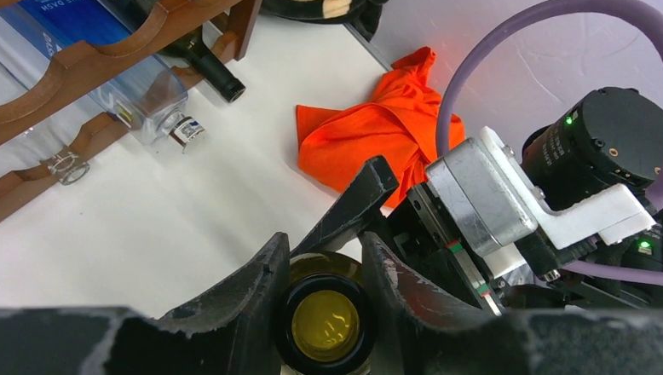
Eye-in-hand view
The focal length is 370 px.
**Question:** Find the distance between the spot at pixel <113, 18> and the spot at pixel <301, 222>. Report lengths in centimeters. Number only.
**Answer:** 29.7

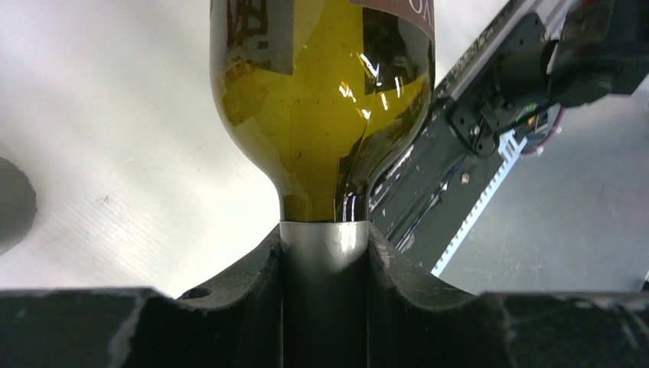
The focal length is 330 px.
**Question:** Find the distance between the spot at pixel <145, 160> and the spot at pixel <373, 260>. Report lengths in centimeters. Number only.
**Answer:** 21.7

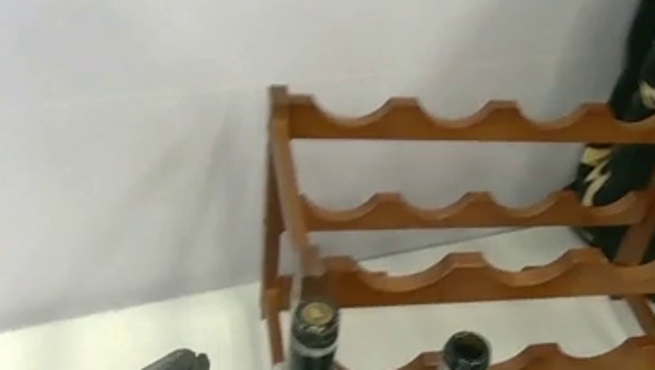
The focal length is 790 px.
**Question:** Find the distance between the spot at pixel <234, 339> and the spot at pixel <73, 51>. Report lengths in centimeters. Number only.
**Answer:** 31.3

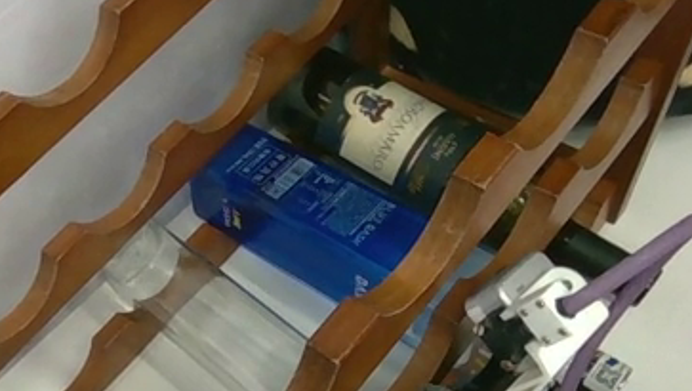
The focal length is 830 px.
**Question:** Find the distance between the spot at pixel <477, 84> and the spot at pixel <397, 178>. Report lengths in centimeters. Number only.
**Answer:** 10.7

